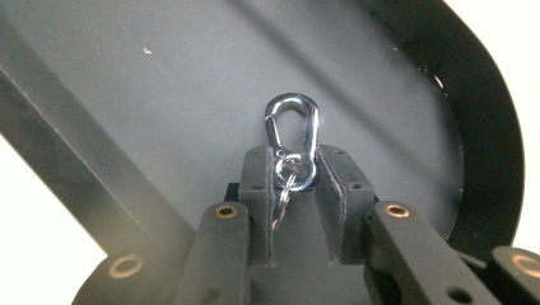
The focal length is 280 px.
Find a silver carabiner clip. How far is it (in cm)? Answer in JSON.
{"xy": [289, 101], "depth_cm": 12.0}
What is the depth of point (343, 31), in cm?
13.2
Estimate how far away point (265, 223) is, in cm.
7.6
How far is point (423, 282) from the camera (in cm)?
4.9
